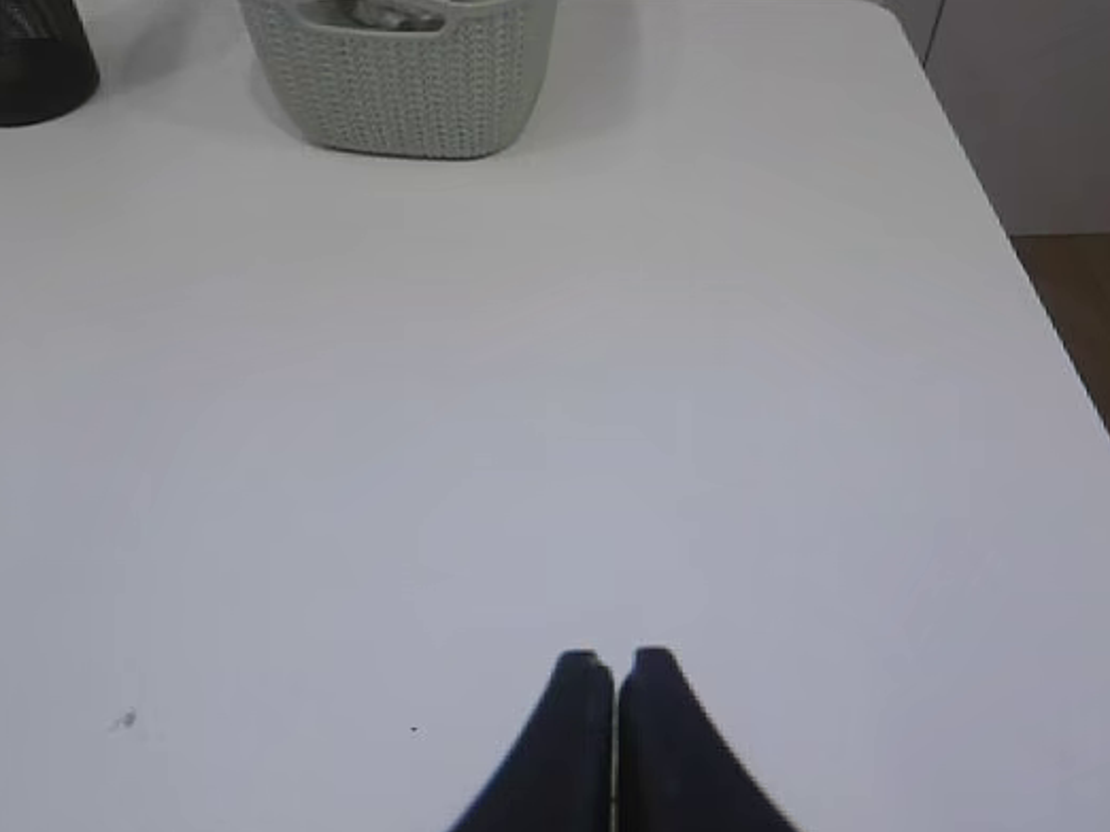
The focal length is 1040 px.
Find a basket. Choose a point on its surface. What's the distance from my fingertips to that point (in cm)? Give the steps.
Where the fingertips would meet: at (609, 679), depth ≈ 12.1 cm
Basket: at (441, 86), depth ≈ 51.4 cm
Forward = object depth - fingertip depth = 51.4 - 12.1 = 39.3 cm
Right of the fingertips ≈ -8.6 cm
Down from the fingertips ≈ -20.9 cm
Distance = √(forward² + right² + down²) = √(39.3² + (-8.6)² + (-20.9)²) = 45.3 cm
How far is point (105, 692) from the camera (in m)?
0.353
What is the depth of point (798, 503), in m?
0.417
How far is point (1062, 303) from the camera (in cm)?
153.9
